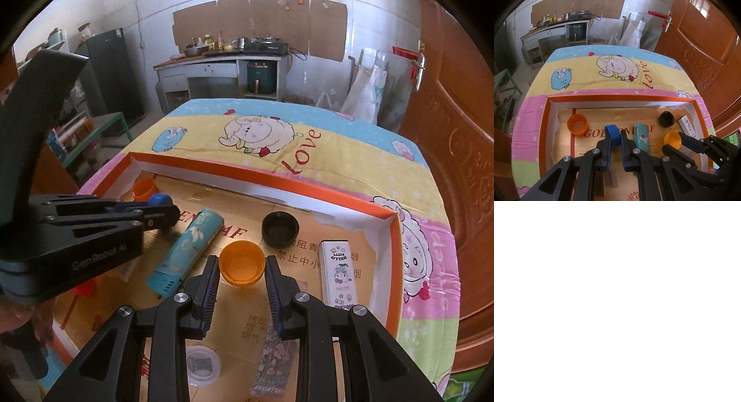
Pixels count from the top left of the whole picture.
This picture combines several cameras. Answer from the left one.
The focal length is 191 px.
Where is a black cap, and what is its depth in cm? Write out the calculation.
Location: (280, 228)
Edge pixels: (261, 230), (299, 230)
Size in pixels = 299 − 261 = 38 px
True size ≈ 3.0 cm
Distance = focal length × true size / size in pixels = 191 × 3.0 / 38 = 15.1 cm
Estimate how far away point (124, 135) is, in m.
1.812
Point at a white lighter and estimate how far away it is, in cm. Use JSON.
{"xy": [338, 274], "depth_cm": 12.0}
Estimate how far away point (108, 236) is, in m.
0.070
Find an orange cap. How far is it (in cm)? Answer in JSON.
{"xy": [241, 261], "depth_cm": 12.2}
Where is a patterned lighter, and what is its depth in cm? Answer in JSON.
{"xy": [273, 365], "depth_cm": 8.2}
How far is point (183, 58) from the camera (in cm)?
126.0
